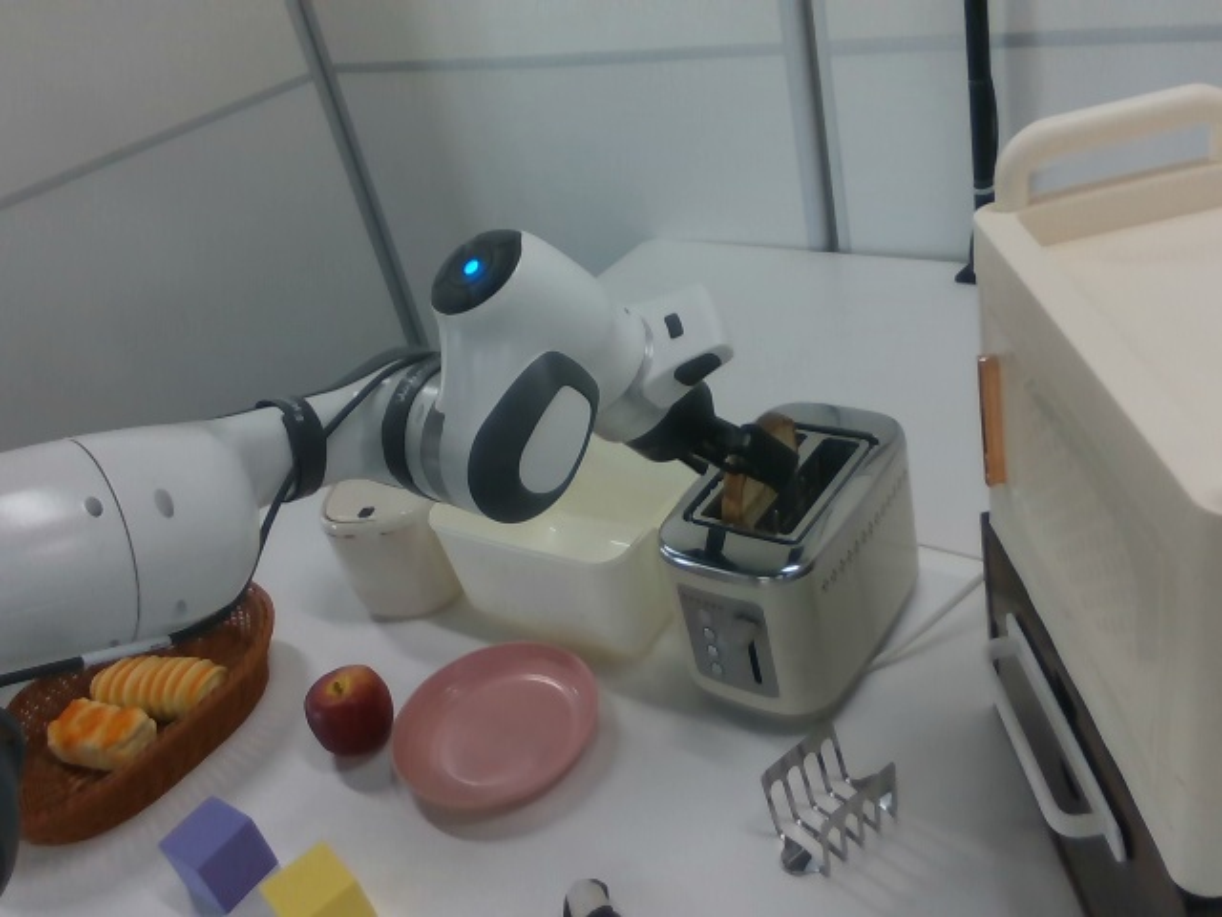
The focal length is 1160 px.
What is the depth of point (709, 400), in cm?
86.2
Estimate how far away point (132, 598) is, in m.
0.554
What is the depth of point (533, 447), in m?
0.713
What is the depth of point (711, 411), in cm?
86.1
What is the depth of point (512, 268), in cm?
70.1
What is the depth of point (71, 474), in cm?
54.6
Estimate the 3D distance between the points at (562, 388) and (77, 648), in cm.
31.0
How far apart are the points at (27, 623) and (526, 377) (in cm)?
31.1
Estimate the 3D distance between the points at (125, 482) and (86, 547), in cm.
3.5
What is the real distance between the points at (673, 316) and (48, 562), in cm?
43.5
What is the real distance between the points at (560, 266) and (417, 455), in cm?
15.1
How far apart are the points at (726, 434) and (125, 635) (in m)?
0.457
